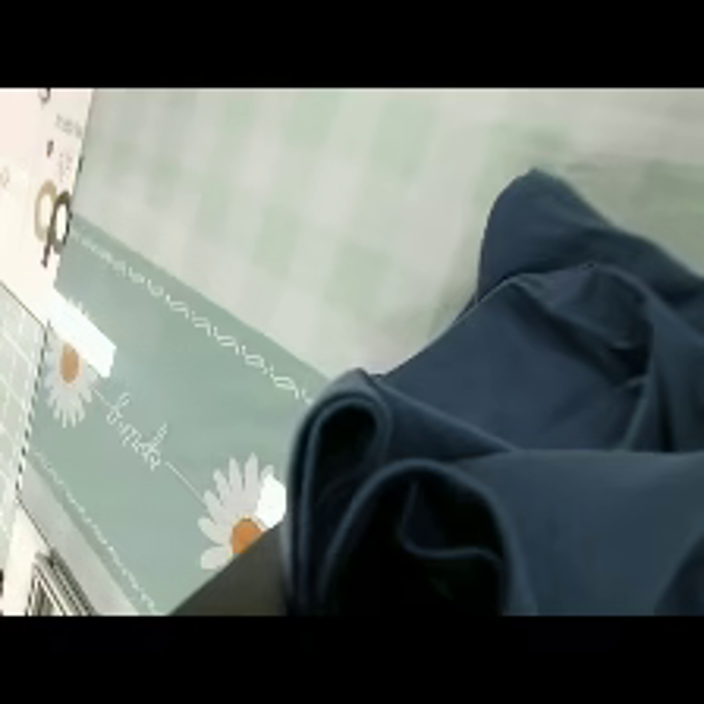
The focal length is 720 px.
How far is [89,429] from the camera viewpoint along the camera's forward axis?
66.8cm

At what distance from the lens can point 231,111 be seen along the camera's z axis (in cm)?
49.1

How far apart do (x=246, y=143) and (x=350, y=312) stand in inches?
6.13

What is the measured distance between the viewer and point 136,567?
60.0 centimetres

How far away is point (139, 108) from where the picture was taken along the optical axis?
58.9 cm

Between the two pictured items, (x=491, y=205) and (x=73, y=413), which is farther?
(x=73, y=413)

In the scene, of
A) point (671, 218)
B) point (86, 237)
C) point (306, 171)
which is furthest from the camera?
point (86, 237)

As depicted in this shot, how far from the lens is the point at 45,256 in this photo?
0.748 metres

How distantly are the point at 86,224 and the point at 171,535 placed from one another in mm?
309

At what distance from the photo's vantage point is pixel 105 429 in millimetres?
641

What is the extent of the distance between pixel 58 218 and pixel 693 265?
612 millimetres

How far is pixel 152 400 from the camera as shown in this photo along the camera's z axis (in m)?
0.576

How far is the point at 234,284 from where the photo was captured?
488mm

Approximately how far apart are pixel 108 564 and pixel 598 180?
1.680 ft

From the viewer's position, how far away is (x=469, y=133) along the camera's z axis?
34.9 cm

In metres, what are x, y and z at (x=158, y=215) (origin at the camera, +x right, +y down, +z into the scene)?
(-0.116, -0.139, 0.568)

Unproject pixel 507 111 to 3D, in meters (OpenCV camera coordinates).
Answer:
(0.094, -0.130, 0.334)

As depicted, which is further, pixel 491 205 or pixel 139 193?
pixel 139 193

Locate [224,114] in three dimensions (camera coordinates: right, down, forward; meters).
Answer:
(-0.056, -0.191, 0.497)

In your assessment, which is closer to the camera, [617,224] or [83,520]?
[617,224]

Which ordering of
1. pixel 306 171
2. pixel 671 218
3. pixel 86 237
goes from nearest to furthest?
pixel 671 218, pixel 306 171, pixel 86 237

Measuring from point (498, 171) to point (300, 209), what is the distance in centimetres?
13.9

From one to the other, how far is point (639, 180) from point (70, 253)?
55.1 cm
